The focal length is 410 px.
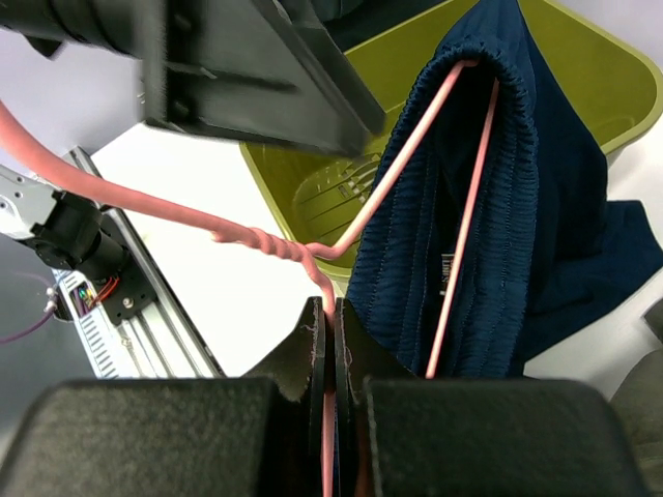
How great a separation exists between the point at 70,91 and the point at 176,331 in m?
0.493

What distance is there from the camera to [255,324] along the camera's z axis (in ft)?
1.695

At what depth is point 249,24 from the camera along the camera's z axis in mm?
146

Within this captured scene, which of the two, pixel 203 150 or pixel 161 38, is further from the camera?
pixel 203 150

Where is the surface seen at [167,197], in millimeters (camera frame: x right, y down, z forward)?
(-274, -91, 657)

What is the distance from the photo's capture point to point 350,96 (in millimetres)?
238

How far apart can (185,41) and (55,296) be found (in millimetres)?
602

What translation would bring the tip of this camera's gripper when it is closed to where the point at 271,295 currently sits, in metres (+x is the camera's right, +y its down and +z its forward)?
(-0.081, 0.036, 0.381)

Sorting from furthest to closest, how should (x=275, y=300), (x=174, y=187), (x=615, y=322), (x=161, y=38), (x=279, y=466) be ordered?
(x=174, y=187)
(x=275, y=300)
(x=615, y=322)
(x=161, y=38)
(x=279, y=466)

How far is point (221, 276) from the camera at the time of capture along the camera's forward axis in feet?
1.844

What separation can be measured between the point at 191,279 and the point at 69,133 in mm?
430

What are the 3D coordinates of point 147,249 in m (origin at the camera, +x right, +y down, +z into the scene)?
(-0.286, -0.006, 0.614)

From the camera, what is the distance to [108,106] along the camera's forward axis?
756mm

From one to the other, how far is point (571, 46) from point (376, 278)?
16.93 inches

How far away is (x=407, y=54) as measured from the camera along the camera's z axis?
506 mm

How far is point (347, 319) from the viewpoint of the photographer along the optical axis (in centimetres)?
11.7

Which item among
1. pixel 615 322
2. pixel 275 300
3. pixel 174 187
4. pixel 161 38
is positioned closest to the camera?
pixel 161 38

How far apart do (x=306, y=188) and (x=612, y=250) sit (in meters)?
0.388

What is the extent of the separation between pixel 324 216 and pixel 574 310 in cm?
31.7

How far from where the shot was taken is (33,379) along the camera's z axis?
1.801ft

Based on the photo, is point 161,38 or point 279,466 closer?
point 279,466

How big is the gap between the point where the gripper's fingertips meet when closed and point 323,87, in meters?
0.082

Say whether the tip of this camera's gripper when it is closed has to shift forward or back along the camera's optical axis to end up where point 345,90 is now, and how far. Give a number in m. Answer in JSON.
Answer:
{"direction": "forward", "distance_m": 0.087}

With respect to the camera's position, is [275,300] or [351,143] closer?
[351,143]

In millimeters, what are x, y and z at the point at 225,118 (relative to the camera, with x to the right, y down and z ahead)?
(-44, -54, 162)

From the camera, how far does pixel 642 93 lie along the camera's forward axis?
1.230 feet

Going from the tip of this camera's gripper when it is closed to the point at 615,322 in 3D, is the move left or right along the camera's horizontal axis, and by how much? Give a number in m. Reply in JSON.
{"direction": "right", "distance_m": 0.303}
